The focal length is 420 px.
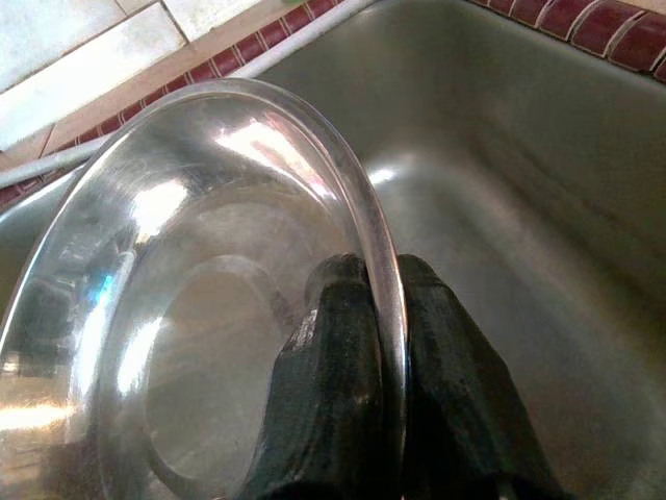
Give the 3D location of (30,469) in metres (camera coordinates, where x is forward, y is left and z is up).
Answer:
(0.148, 0.106, -0.080)

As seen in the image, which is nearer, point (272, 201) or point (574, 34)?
point (272, 201)

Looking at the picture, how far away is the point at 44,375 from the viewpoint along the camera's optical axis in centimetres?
16.5

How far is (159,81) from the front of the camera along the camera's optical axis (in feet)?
0.98

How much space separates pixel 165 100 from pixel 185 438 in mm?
113

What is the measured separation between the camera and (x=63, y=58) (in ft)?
1.05

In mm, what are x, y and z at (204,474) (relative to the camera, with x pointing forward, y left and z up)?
(128, 39, -71)

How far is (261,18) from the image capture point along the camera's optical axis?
0.983 ft

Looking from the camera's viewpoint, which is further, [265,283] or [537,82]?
[537,82]

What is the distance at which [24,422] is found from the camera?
0.507ft

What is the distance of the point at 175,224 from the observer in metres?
0.17

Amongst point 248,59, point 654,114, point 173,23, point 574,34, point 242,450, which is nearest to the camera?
point 242,450

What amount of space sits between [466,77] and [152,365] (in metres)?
0.23

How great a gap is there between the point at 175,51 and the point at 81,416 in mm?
278

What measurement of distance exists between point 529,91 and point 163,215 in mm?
188

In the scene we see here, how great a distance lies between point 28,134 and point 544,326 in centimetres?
40.9

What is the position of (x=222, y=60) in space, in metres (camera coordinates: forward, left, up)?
(0.279, 0.072, 0.124)

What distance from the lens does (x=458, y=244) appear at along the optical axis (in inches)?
11.80

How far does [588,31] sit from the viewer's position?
0.553ft

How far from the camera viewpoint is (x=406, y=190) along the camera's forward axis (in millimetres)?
335

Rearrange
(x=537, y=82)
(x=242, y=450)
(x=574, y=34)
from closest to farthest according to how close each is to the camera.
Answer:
(x=242, y=450)
(x=574, y=34)
(x=537, y=82)

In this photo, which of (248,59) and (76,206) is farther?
(248,59)
